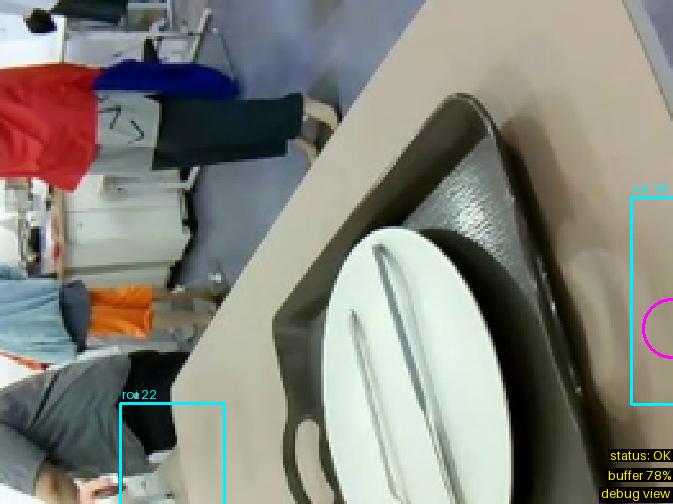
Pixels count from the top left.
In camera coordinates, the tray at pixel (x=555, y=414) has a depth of 39 cm.
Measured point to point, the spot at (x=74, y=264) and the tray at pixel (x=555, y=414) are 425 cm apart.
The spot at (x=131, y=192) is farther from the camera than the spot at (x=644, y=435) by 405 cm.
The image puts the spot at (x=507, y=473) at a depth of 40 cm.
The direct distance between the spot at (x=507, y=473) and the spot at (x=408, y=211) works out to 20 cm.
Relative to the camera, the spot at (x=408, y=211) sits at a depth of 53 cm.
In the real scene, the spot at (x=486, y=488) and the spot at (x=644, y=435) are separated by 12 cm, point to point.
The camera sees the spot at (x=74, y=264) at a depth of 430 cm.
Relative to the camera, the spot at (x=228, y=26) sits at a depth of 373 cm.
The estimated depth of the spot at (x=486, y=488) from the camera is 42 cm.
